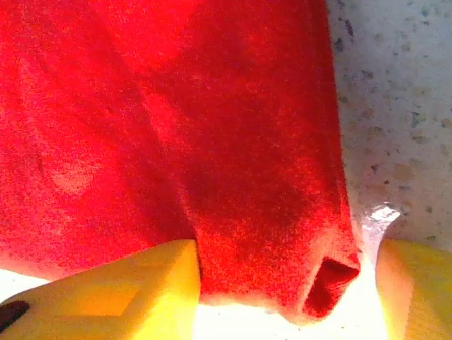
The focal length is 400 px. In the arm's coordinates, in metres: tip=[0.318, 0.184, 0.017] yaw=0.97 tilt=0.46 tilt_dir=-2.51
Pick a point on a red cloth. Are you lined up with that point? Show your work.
Red cloth: at (146, 90)
Going straight down, the gripper lands at: (288, 259)
Offset right in the picture ≈ -0.033 m
Offset up in the picture ≈ 0.038 m
Picture right, in the arm's axes = (cos(yaw), sin(yaw)) = (cos(0.97), sin(0.97)) = (0.565, 0.825)
Picture up, in the arm's axes = (-sin(yaw), cos(yaw)) = (-0.825, 0.565)
Move = offset right * picture right + offset up * picture up = -0.033 * (0.565, 0.825) + 0.038 * (-0.825, 0.565) = (-0.050, -0.006) m
Target = tip + move = (0.318, 0.184) + (-0.050, -0.006) = (0.268, 0.178) m
Length of the move = sqrt((-0.050)^2 + (-0.006)^2) = 0.050 m
Lined up (within 0.02 m)? 0.050 >= 0.02, so no
